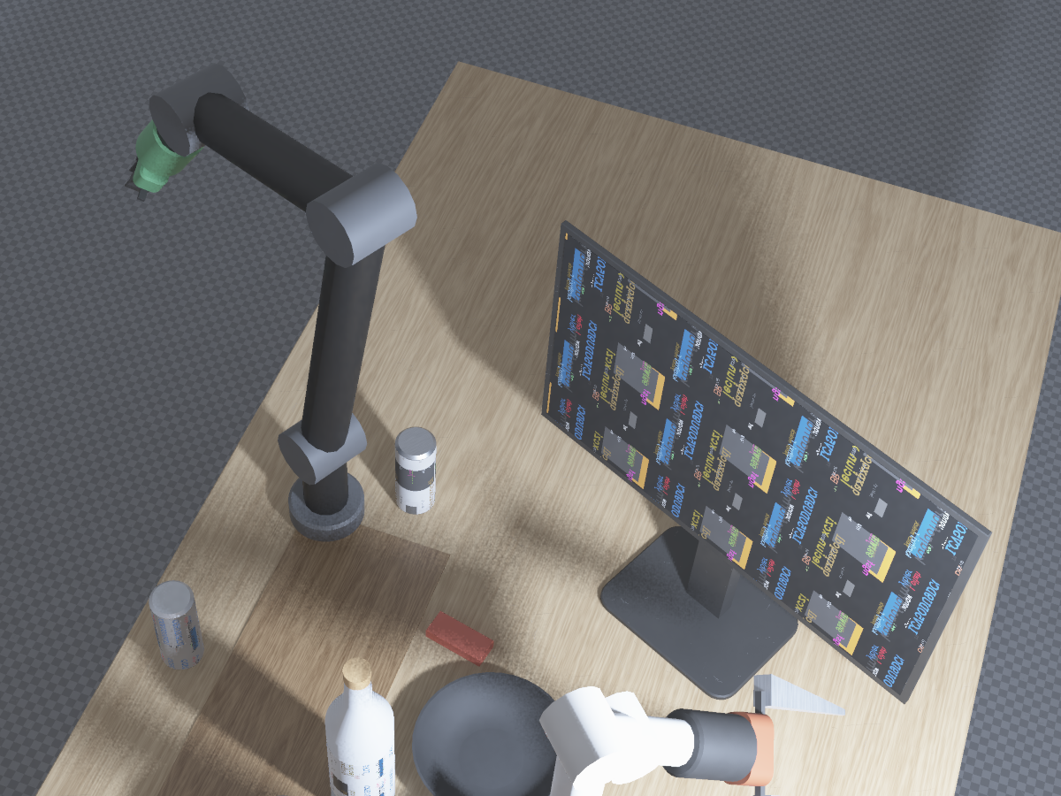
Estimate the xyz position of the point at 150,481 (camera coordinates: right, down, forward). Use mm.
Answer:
(-759, 167, 3399)

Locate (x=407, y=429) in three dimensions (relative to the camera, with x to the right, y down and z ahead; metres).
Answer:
(-0.159, 0.040, 2.192)

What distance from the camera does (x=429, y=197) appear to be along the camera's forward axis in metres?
2.629

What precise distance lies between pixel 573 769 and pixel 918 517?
1.795 feet

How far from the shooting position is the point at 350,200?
1.675 meters

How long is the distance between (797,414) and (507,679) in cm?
53.8

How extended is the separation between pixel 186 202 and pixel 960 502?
213.9 cm

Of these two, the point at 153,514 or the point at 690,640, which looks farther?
the point at 153,514

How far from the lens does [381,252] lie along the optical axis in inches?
68.79

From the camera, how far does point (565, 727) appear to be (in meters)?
1.394

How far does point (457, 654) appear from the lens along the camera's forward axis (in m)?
2.147

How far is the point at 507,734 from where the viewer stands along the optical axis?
6.829 ft

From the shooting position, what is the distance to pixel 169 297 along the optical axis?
3692 mm

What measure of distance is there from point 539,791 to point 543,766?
0.037 meters

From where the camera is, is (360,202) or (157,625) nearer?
(360,202)

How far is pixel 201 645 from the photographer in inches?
82.80

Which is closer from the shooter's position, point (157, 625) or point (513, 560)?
point (157, 625)
